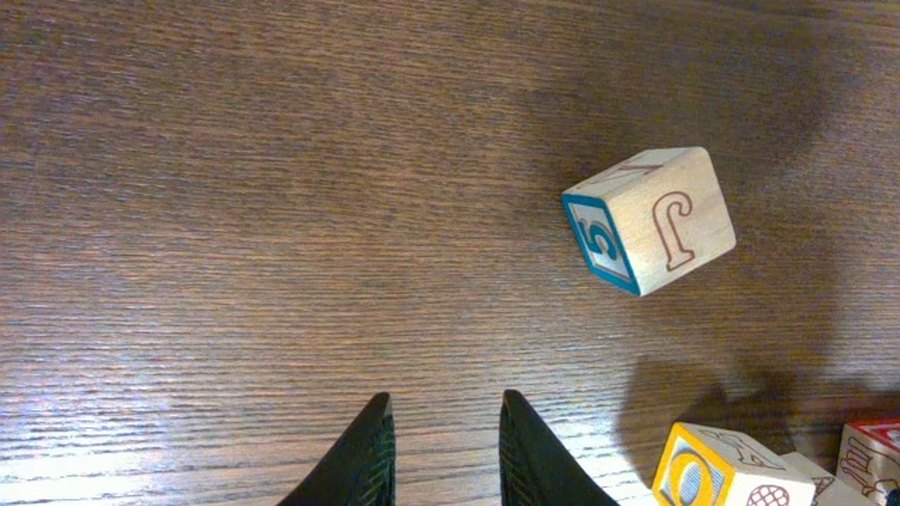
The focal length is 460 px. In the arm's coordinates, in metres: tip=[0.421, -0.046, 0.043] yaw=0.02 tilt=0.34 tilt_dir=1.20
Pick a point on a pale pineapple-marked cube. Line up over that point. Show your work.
Pale pineapple-marked cube: pixel (830, 484)
Going straight down, the gripper lands at: (426, 336)
Offset right in the image ≈ 0.141 m
Offset up in the image ≈ -0.055 m
Image right, in the arm's axes = (cos(yaw), sin(yaw)) = (cos(0.02), sin(0.02)) = (1.000, 0.020)
Image up, in the arm's axes = (-sin(yaw), cos(yaw)) = (-0.020, 1.000)
Move = offset right * image right + offset up * image up = 0.141 * (1.000, 0.020) + (-0.055) * (-0.020, 1.000) = (0.142, -0.052) m
New position = tip + move = (0.421, -0.046) + (0.142, -0.052) = (0.563, -0.098) m
Distance to move = sqrt(0.142^2 + (-0.052)^2) = 0.151 m
Lined up before moving (within 0.02 m)? 0.151 >= 0.02, so no
